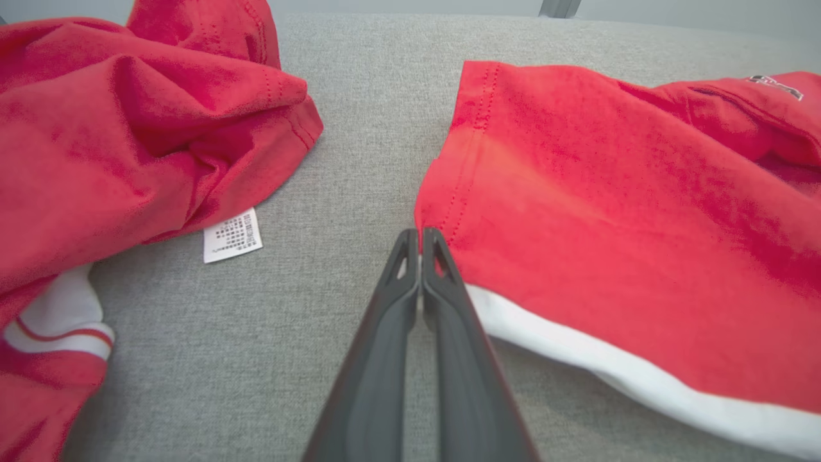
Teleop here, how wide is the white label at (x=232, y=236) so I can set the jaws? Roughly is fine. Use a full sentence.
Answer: The span of the white label at (x=232, y=236) from edge to edge is 26 millimetres.
